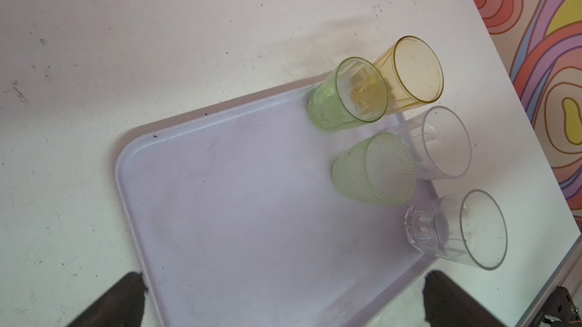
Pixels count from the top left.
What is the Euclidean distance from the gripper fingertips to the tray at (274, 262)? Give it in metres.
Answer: Around 0.235 metres
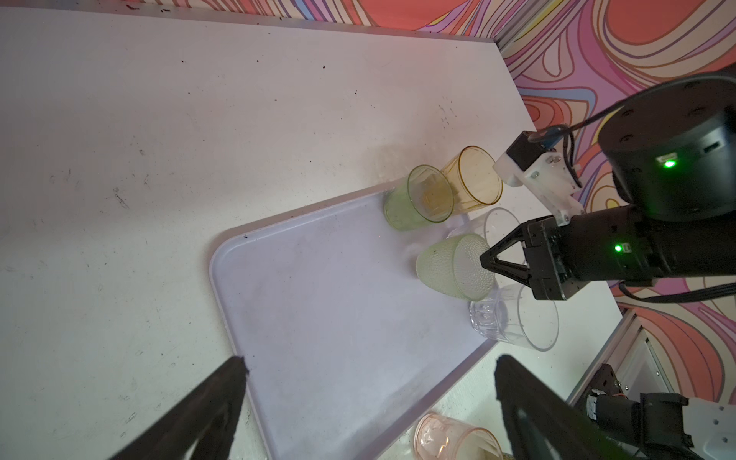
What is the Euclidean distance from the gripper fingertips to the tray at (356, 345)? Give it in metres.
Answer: Around 0.238 metres
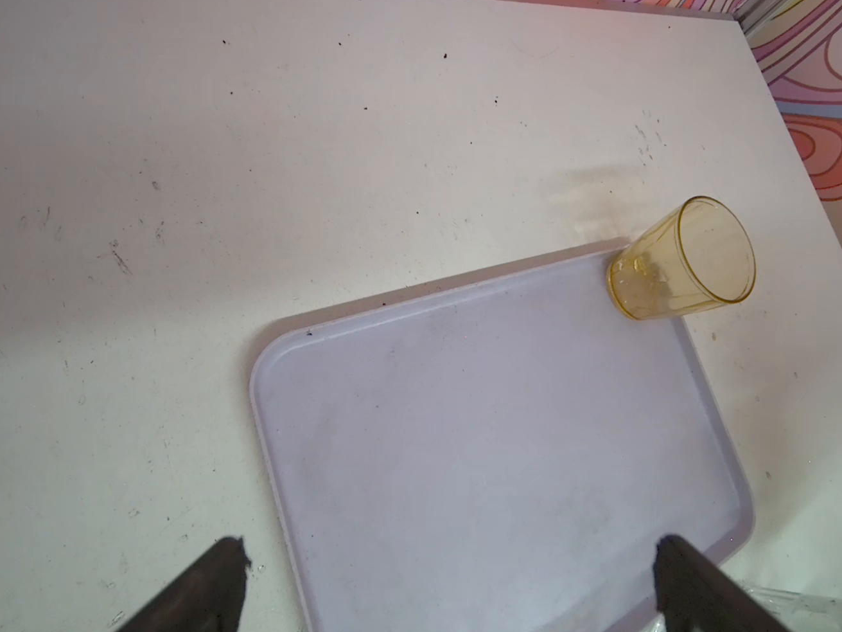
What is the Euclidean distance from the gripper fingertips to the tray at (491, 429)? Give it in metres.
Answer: Around 0.234 metres
